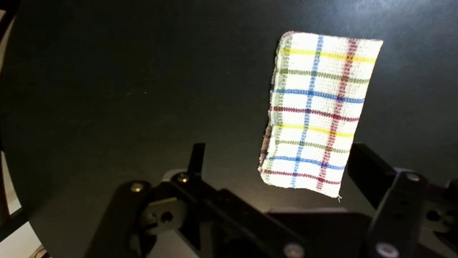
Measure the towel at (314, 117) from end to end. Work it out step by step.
Physical span ≈ 24.6 cm
Opposite edges: (301, 188), (331, 36)
Span in pixels = √((331 − 301)² + (188 − 36)²) = 155 px
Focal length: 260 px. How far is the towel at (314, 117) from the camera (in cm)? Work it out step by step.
Distance = focal length × physical span / span in pixels = 260 × 24.6 / 155 = 41.3 cm
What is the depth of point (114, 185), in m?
0.486
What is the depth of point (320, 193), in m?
0.458
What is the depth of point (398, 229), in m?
0.078
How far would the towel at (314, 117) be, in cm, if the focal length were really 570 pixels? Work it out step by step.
Distance = focal length × physical span / span in pixels = 570 × 24.6 / 155 = 90.5 cm
